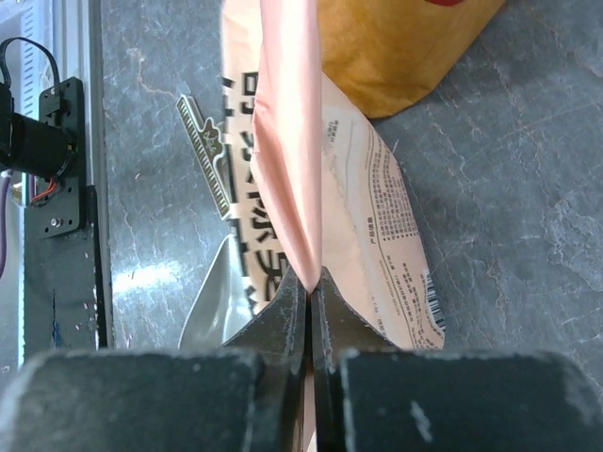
Q: What's the distance between the surface at 554,167 and the surface at 221,166, in metres? Use a full sentence.
A: distance from the surface at 554,167 to the surface at 221,166 is roughly 0.291 metres
Q: Of the surface at 554,167 and the surface at 221,166, which sits deeper in the scene? Use a full sentence.
A: Comparing the surface at 221,166 and the surface at 554,167, the more distant object is the surface at 221,166.
Q: Tell me how far into the scene the surface at 378,230 sits, measured from the camera. [metres] Tell me briefly.
A: The depth of the surface at 378,230 is 0.250 metres.
Q: the depth at the surface at 324,312, in metres? Use a full sentence.
A: The distance from the camera to the surface at 324,312 is 0.099 metres.
